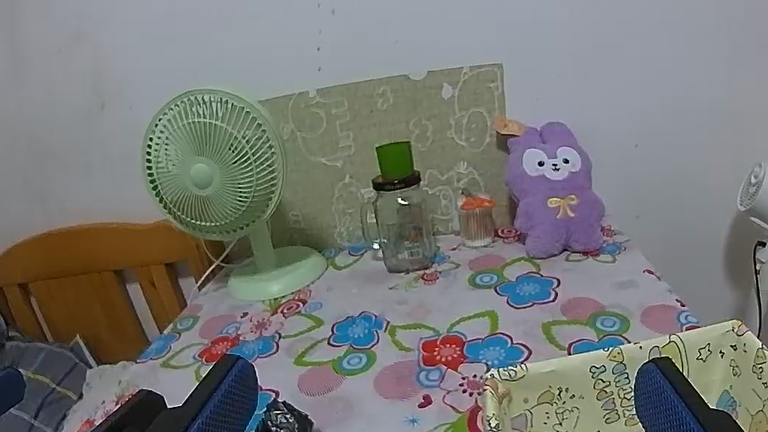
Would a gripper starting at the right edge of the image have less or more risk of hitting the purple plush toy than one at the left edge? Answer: more
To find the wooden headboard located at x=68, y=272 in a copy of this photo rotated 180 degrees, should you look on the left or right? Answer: right
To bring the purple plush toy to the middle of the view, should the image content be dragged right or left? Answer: left
